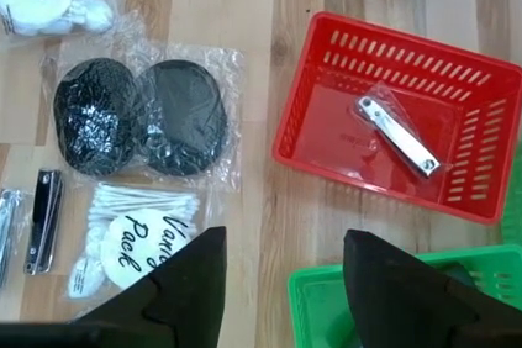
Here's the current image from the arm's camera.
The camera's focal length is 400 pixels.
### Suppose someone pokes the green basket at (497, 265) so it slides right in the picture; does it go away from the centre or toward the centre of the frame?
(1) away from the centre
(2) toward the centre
1

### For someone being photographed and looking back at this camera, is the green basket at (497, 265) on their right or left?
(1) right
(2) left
2

